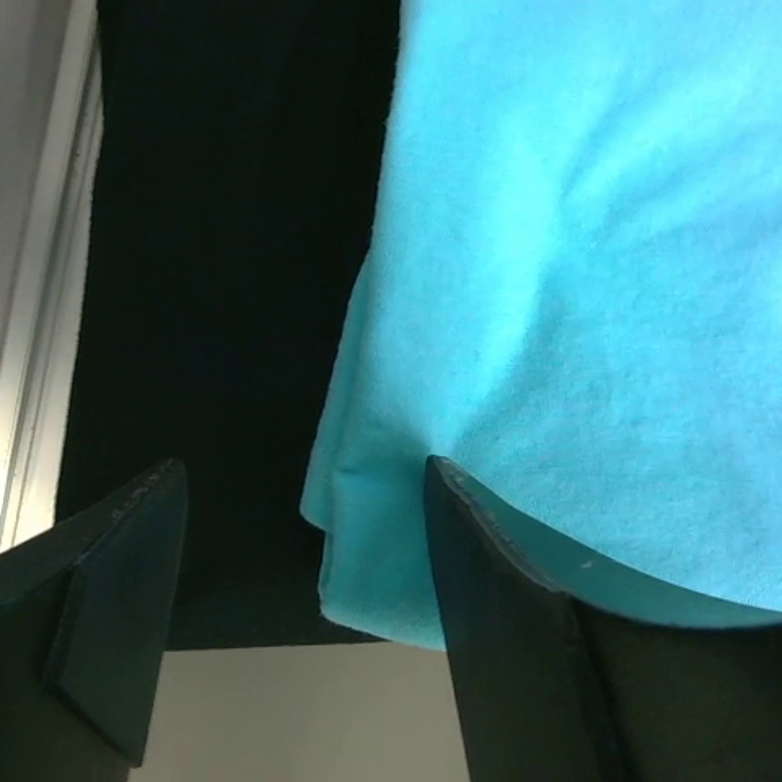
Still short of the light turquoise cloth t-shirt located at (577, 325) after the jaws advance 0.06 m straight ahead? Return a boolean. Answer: False
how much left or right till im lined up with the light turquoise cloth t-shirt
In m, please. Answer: 0.065 m to the right, approximately.
